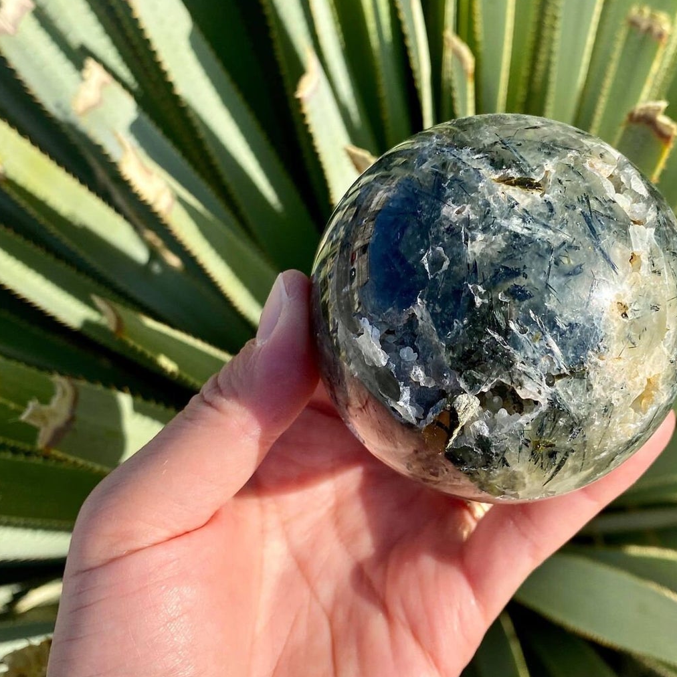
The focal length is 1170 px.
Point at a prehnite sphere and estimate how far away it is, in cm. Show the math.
Pixel: (502, 308)
Edge pixels: (393, 150), (614, 467)
Size in pixels = √((614 − 393)² + (467 − 150)²) = 386 px
True size ≈ 6.8 cm
Distance from the camera = focal length × true size / size in pixels = 1170 × 6.8 / 386 = 20.6 cm
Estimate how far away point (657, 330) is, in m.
0.209
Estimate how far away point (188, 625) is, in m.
0.239
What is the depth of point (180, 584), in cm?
23.9
